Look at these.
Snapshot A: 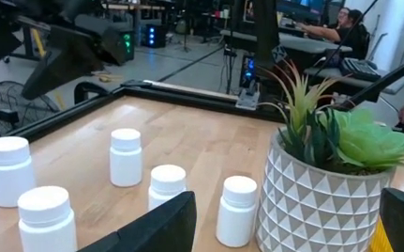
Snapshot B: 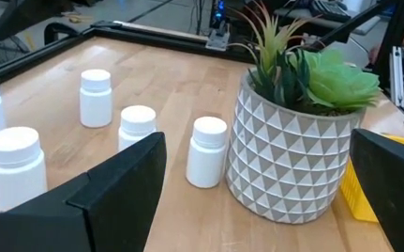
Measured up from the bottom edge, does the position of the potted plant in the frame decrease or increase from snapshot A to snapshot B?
increase
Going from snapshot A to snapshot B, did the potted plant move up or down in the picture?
up
